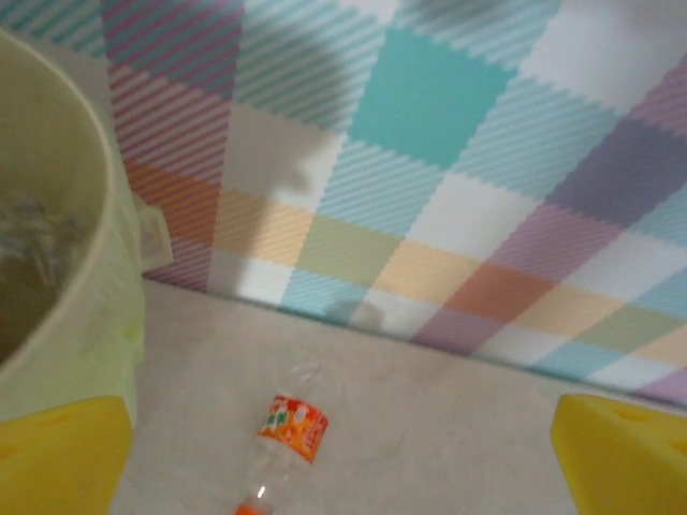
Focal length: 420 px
Input: Which ways, and how much each, should the gripper shift so its fingertips land on the bottle located at column 292, row 428?
A) 4 cm to the left, 23 cm up, 20 cm forward
B) 4 cm to the left, 23 cm down, 20 cm forward
C) 4 cm to the right, 23 cm down, 20 cm forward
D) 4 cm to the right, 23 cm up, 20 cm forward
Output: B
